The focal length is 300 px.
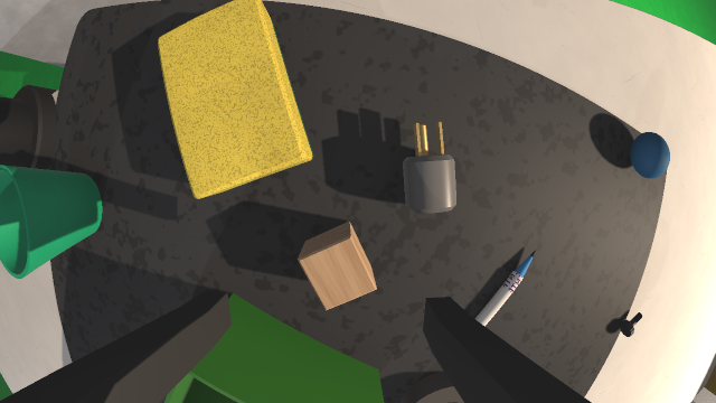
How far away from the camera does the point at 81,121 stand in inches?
6.23

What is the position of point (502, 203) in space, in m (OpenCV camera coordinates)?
(0.096, 0.001, 0.182)

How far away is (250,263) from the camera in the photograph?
0.180m

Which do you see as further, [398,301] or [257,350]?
[398,301]

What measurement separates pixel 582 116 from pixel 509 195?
0.093 metres

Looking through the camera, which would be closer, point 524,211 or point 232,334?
point 232,334

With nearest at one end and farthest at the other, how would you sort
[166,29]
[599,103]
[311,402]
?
1. [311,402]
2. [166,29]
3. [599,103]

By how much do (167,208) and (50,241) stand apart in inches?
3.42

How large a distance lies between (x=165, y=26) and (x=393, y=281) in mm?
238

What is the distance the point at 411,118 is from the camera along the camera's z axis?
0.172 metres

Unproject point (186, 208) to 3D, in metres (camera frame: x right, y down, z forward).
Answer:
(-0.112, 0.005, 0.173)

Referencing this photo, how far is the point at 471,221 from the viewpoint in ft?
0.600

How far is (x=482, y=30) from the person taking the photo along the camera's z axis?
16.7 centimetres

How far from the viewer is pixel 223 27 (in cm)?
12.2

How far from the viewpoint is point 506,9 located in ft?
0.541

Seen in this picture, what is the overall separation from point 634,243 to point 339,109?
0.959 feet

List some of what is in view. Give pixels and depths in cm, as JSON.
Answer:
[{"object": "ball", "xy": [650, 155], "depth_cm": 15.3}, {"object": "block", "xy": [337, 266], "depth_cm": 14.5}, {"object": "plug", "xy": [429, 176], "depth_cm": 14.7}, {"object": "bolt", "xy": [628, 326], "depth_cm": 19.5}, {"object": "sponge", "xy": [232, 99], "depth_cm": 12.8}, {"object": "cup", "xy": [46, 213], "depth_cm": 10.7}]

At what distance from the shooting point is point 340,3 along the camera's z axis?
161 mm
